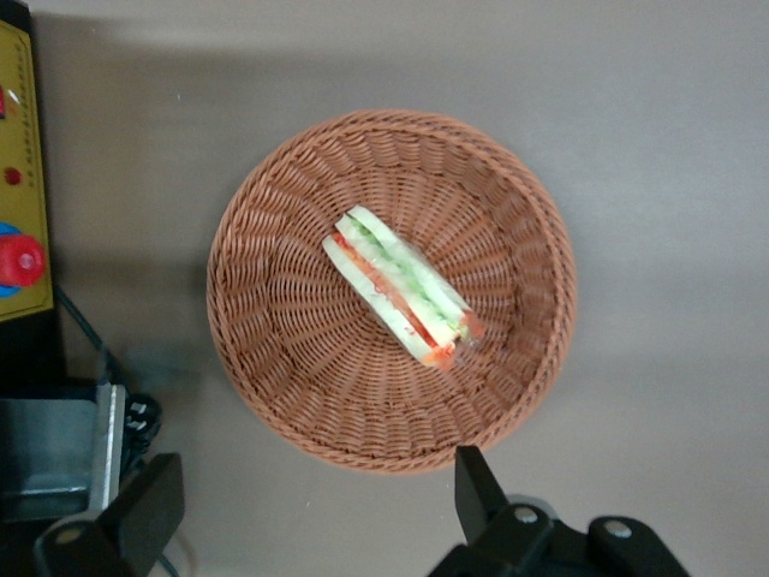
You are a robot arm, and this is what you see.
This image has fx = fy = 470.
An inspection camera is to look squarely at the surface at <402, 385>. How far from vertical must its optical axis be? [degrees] 3
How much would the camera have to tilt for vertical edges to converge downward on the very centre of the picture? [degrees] 9
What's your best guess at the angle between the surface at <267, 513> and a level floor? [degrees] 0
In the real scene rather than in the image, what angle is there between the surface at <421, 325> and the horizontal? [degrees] 35
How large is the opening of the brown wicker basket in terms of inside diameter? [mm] 276
